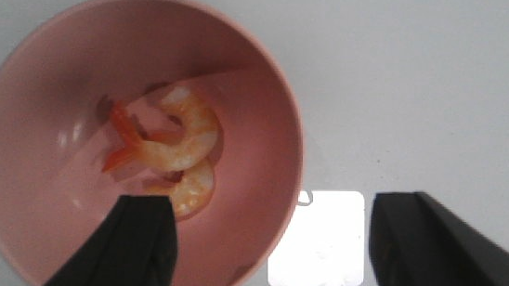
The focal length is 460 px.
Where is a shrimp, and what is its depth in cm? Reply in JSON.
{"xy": [189, 194], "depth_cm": 24.0}
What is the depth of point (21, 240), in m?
0.196
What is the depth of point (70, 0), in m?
0.253
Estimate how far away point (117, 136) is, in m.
0.245
